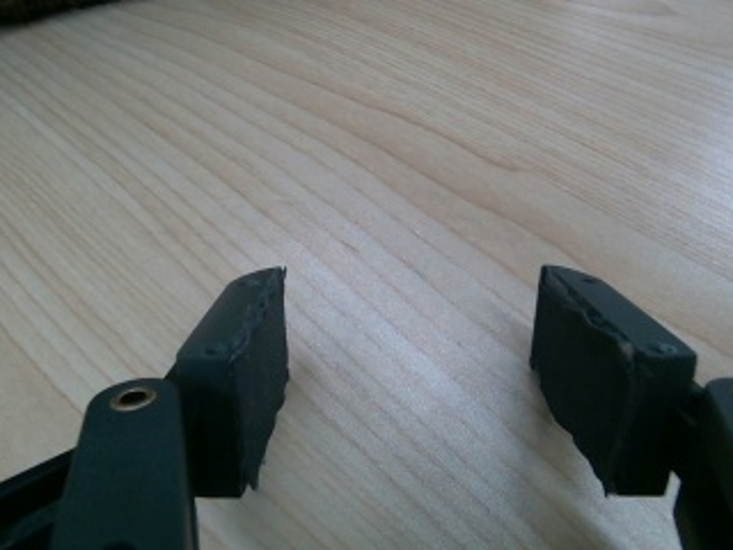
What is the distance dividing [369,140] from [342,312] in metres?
0.057

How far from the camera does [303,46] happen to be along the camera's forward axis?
17.5cm

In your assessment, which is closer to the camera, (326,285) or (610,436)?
(610,436)

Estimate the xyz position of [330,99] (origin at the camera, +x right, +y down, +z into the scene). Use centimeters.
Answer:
(-1.1, -5.6, 16.0)

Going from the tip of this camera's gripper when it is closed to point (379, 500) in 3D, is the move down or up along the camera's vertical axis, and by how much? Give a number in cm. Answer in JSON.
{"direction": "down", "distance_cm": 3.8}

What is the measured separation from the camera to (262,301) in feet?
0.269

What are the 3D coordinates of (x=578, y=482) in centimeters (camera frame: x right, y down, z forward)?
(4.1, 4.0, 9.6)

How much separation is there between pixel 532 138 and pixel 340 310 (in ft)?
0.252

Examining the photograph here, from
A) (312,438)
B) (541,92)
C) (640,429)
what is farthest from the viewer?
(541,92)

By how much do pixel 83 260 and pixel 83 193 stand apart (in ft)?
0.081

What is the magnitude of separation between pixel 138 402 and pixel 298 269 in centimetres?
6.6

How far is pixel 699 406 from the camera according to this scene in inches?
2.50

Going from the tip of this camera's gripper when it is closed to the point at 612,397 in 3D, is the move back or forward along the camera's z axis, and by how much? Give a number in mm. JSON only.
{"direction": "back", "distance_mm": 43}

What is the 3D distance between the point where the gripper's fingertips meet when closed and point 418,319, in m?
0.007

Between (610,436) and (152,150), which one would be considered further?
(152,150)

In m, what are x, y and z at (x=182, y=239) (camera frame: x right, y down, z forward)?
(-0.050, -0.010, 0.135)

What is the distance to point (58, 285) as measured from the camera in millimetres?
131

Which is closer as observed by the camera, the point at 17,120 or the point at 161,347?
the point at 161,347

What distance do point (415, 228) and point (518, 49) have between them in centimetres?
8.2

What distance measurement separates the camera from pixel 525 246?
125 mm

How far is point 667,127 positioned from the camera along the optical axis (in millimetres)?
143

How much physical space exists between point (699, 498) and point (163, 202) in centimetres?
13.8

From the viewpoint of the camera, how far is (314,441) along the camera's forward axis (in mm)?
105

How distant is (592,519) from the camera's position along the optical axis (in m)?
0.093

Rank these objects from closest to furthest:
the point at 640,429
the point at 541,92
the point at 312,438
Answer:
the point at 640,429 → the point at 312,438 → the point at 541,92

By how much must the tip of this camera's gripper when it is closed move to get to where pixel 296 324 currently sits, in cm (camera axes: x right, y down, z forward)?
(-2.6, 0.5, 0.7)

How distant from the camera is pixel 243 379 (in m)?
0.069
